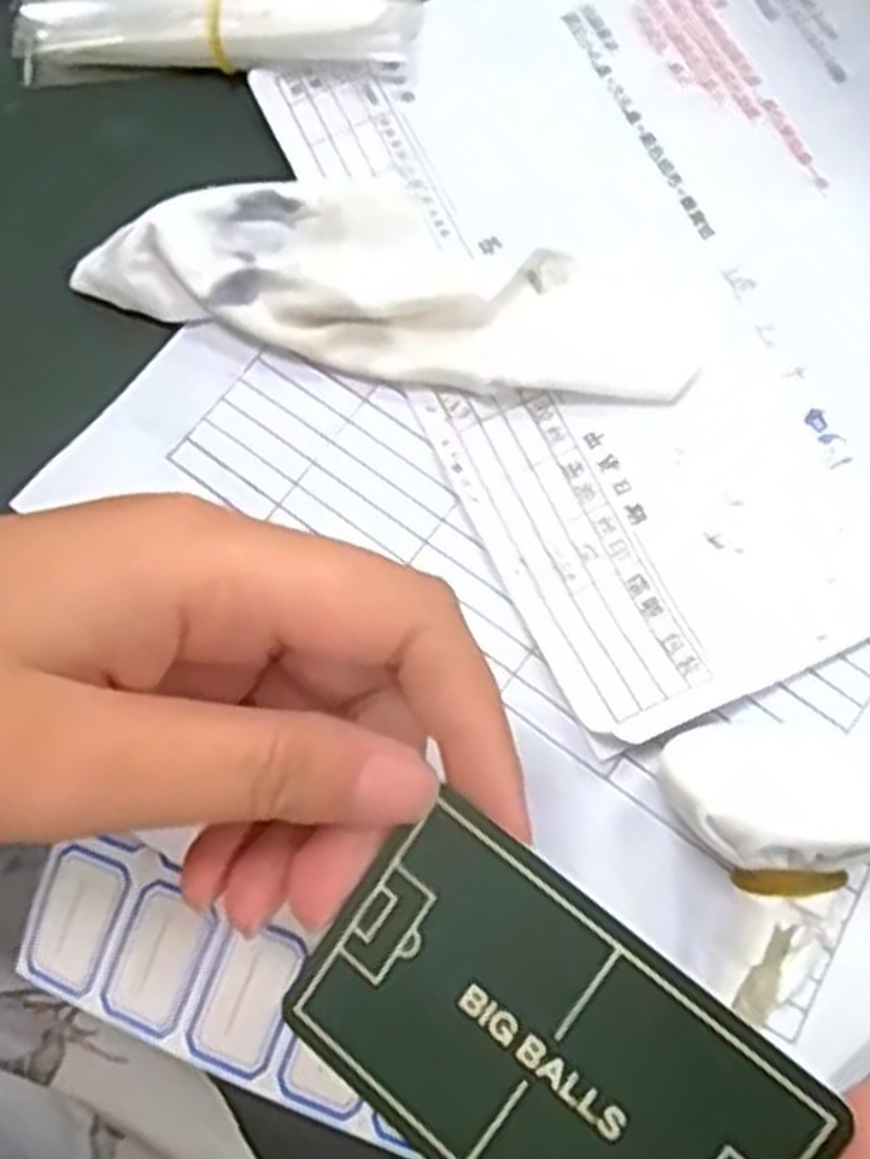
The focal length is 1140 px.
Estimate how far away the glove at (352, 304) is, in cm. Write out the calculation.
Endpoints: (132, 219), (696, 377)
Real span: about 14.9 cm
Apparent span = sqrt((696 - 132)^2 + (377 - 219)^2) = 586 px
Depth = focal length * real span / apparent span = 1140 * 14.9 / 586 = 29.0 cm
